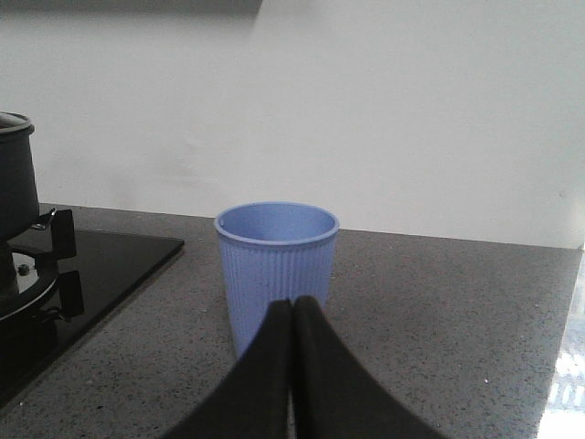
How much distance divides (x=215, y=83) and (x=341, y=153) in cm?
18.5

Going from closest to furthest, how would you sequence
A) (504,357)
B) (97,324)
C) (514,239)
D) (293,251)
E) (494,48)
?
1. (293,251)
2. (504,357)
3. (97,324)
4. (494,48)
5. (514,239)

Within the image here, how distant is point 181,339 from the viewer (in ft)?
1.142

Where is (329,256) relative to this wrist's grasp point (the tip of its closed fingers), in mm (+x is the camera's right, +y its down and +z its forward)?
(21, -2, 168)

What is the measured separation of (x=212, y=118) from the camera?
0.588 meters

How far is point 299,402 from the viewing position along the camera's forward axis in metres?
0.087

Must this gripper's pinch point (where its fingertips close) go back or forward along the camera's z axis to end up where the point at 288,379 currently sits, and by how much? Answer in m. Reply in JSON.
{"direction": "back", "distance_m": 0.038}

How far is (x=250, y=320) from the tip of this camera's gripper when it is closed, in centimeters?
16.9

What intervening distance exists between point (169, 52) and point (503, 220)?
0.468 m

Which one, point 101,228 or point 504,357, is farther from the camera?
point 101,228

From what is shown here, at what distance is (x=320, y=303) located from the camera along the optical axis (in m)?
0.293

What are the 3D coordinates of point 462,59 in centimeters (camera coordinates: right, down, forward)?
(18.8, -17.0, 51.0)

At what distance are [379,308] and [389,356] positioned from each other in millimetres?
70

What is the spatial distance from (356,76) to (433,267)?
243 mm

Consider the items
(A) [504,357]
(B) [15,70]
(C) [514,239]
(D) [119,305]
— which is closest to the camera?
(A) [504,357]

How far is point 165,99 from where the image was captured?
1.939ft

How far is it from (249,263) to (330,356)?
0.181 m

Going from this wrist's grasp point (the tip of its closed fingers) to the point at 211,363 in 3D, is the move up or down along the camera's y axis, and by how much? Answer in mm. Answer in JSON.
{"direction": "down", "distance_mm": 78}

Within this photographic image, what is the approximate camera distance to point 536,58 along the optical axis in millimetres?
493

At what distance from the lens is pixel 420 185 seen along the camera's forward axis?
561 millimetres

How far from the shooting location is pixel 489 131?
0.526 m

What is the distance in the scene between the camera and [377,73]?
0.536 metres

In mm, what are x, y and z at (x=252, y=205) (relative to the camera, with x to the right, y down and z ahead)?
(-32, -4, 327)

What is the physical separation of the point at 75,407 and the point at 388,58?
461 mm

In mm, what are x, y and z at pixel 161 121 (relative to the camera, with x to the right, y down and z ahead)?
(-180, -119, 600)

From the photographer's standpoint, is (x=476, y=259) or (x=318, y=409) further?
(x=476, y=259)

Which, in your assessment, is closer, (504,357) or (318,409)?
(318,409)
